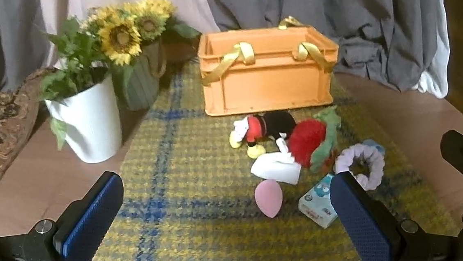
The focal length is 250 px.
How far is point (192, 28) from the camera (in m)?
0.675
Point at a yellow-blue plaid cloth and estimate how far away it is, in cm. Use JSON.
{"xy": [189, 212], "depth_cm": 33.2}
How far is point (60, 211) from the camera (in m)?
0.333
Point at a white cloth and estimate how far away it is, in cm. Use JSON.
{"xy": [277, 169], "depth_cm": 37.9}
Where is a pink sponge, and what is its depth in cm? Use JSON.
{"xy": [269, 198], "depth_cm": 31.4}
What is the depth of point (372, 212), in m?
0.073
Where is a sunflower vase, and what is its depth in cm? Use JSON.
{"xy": [141, 80], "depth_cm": 57.5}
